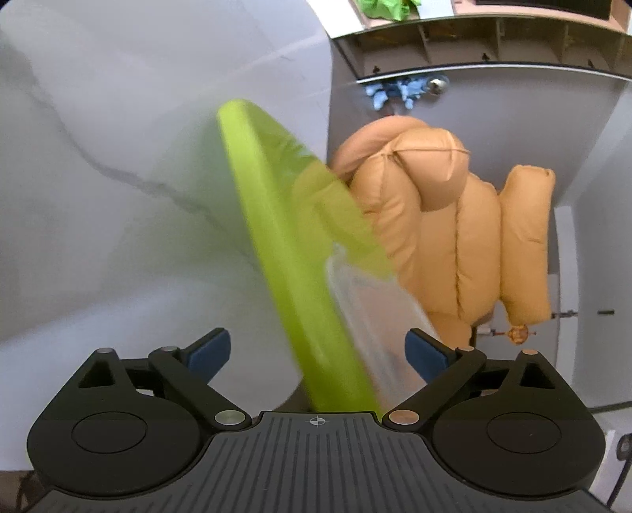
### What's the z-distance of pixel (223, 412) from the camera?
Roughly 0.067 m.

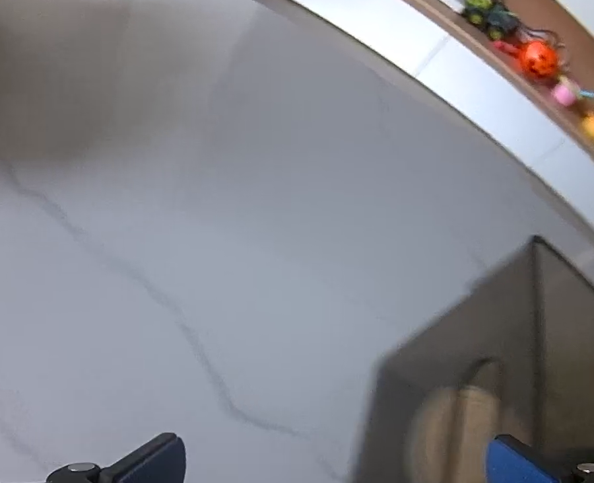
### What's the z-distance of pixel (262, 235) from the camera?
Roughly 0.341 m.

